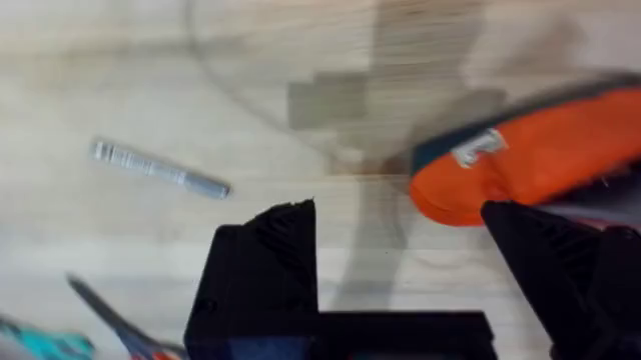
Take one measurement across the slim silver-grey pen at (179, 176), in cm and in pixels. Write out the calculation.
Actual span: about 14.4 cm
Edge pixels: (92, 147), (228, 192)
Apparent span = sqrt((228 - 92)^2 + (192 - 147)^2) = 143 px
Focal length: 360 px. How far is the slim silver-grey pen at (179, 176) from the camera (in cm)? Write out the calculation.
Depth = focal length * actual span / apparent span = 360 * 14.4 / 143 = 36.3 cm
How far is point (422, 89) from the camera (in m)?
0.33
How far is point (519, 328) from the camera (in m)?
0.44
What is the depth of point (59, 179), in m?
0.39
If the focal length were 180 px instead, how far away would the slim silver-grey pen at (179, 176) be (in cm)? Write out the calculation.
Depth = focal length * actual span / apparent span = 180 * 14.4 / 143 = 18.1 cm
